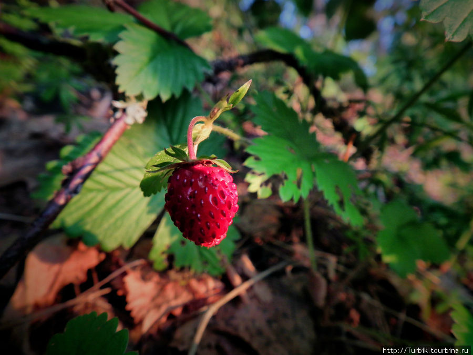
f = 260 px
Can you tell how far the serrated green leaf near 122,178 is from the camera (centimetres)? Leave out the unit.
Answer: 7.3
Can you tell how far the strawberry calyx is from the camera (centimetres)? Leave out the unit.
Answer: 4.7
Can you tell how far the red wild strawberry is from the camera (centimetres)? Leave out the unit.
Answer: 4.7
Can you tell how far the curled dry leaf near 165,294 is from the camera (centimetres)? Leave out the unit.
Answer: 7.2
